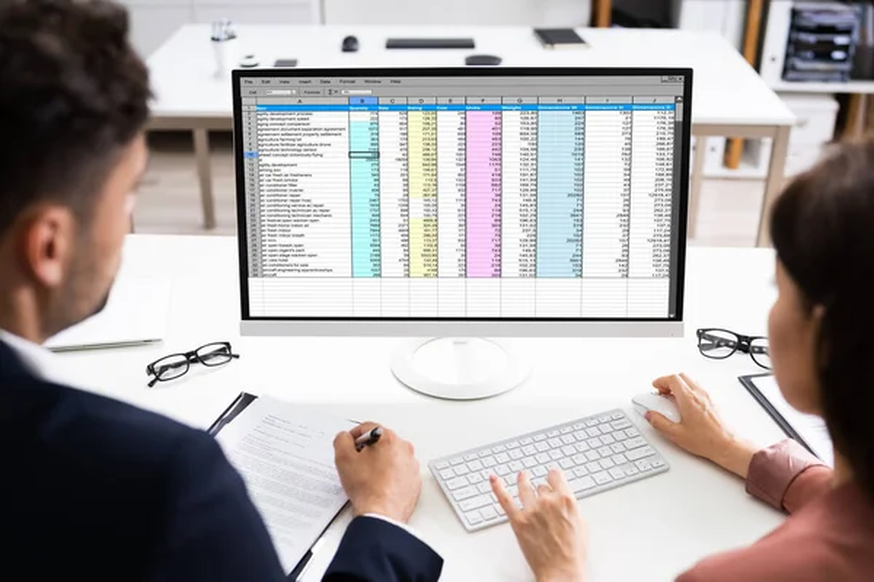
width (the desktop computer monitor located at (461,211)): 1.8 feet
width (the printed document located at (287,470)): 0.6 feet
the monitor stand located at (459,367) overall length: 0.6 feet
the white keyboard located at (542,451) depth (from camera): 5.8 feet
